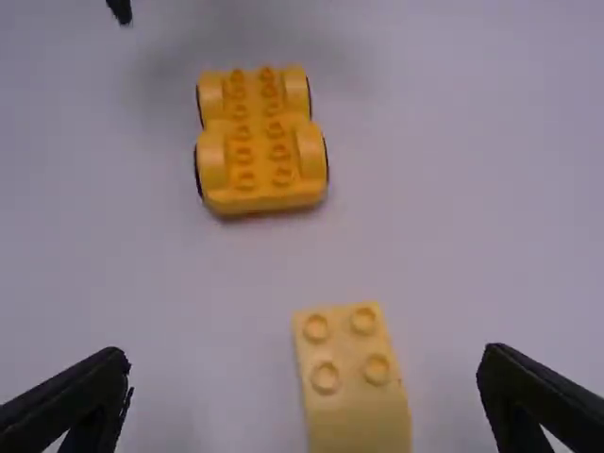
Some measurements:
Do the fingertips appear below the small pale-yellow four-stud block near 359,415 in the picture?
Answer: No.
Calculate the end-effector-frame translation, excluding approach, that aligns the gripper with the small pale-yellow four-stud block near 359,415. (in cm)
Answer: Go 1.6 cm to the right and 2.5 cm down.
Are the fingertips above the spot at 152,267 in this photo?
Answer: No.
